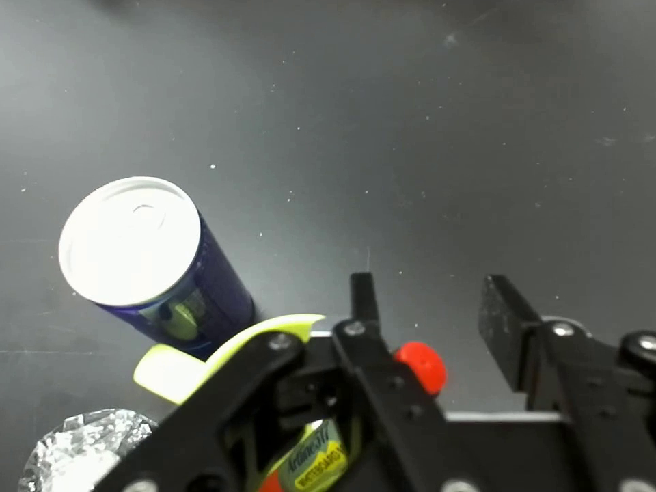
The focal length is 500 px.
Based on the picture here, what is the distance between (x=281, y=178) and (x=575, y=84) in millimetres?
206

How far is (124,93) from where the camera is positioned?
0.347 metres

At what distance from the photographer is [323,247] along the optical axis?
29.1 centimetres

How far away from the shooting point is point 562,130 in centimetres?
31.7

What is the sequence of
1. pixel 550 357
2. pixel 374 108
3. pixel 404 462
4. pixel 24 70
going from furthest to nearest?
1. pixel 24 70
2. pixel 374 108
3. pixel 550 357
4. pixel 404 462

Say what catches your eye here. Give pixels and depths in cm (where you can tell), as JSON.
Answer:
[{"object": "marker", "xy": [423, 366]}, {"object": "yellow-green mug", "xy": [255, 334]}, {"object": "blue can", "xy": [130, 242], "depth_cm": 18.3}]

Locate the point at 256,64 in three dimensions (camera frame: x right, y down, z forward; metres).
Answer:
(-0.050, -0.127, 0.353)

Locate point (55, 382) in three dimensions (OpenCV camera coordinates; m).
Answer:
(-0.142, 0.072, 0.266)

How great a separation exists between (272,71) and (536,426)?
30.8 centimetres

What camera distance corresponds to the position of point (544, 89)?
0.331 metres

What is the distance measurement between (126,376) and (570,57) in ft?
1.133

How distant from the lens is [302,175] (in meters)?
0.312

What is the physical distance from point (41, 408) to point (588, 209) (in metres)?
0.320

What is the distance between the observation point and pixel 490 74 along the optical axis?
33.9cm

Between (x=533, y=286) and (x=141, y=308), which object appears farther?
(x=533, y=286)

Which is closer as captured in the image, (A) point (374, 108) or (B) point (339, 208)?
(B) point (339, 208)

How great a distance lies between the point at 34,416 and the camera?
0.260 m

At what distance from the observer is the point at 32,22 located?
380mm
